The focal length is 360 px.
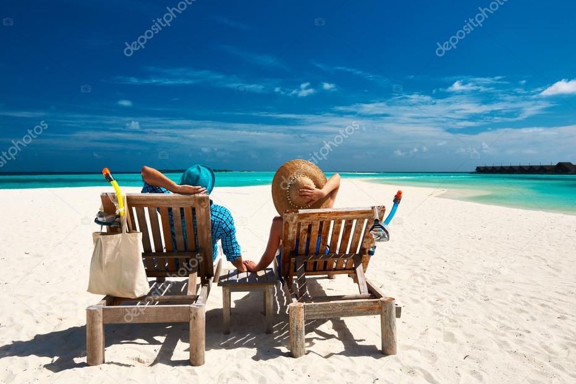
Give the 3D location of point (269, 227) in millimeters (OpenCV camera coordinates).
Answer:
(-494, 921, 9335)

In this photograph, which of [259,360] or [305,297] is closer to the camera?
[259,360]

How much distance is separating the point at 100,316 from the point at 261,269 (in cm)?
165

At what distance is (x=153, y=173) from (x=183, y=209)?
437 millimetres

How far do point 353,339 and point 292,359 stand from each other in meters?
0.72

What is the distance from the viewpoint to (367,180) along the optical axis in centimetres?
4450

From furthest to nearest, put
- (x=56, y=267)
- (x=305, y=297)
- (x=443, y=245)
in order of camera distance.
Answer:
1. (x=443, y=245)
2. (x=56, y=267)
3. (x=305, y=297)

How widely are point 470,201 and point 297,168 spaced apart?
51.9 ft

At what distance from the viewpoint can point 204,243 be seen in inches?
139

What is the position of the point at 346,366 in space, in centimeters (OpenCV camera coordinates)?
(47, 142, 292)

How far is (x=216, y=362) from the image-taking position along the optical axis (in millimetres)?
2958

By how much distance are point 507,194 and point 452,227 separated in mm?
17224

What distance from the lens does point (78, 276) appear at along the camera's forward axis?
5060 millimetres

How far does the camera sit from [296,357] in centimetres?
304

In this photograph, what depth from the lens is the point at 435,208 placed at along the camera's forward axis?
13.2 m

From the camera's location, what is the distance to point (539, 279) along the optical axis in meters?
5.14

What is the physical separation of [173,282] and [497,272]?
480cm

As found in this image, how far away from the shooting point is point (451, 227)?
9.22 m

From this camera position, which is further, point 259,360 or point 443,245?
point 443,245

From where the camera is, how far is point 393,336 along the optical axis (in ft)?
10.2

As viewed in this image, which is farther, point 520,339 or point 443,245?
point 443,245

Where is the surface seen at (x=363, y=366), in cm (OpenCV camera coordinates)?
(61, 142, 291)

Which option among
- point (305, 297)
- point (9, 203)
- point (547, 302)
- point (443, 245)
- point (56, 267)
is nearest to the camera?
point (305, 297)
